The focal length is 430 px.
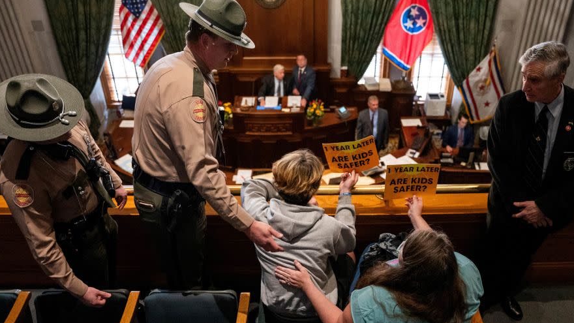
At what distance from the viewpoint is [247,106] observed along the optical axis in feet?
21.9

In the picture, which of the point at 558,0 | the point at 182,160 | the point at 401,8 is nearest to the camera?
the point at 182,160

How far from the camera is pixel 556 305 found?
2562 mm

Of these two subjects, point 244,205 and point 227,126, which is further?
point 227,126

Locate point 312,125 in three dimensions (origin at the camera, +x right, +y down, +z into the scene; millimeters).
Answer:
(405, -575, 6840)

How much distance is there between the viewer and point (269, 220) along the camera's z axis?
6.09 ft

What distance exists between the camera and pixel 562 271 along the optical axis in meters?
2.68

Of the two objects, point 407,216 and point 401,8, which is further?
point 401,8

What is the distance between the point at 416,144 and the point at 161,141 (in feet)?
15.7

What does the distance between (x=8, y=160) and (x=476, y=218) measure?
238 cm

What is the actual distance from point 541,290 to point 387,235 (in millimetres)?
1204

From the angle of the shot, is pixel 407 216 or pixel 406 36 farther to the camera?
pixel 406 36

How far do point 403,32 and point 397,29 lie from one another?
0.12 metres

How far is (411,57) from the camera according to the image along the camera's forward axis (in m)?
7.79

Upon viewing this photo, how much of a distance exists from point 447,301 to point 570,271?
1.61 m

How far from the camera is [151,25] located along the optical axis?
25.4ft

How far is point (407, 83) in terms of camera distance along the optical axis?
311 inches

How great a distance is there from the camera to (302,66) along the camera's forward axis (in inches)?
292

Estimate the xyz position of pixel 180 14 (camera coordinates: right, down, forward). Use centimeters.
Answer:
(-187, -259, 756)

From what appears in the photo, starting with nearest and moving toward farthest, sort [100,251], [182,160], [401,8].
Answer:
[182,160], [100,251], [401,8]

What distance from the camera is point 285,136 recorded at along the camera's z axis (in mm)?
6673

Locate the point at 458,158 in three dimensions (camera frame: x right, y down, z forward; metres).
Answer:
(2.24, -0.04, 5.51)

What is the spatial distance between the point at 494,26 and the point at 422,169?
6027 mm
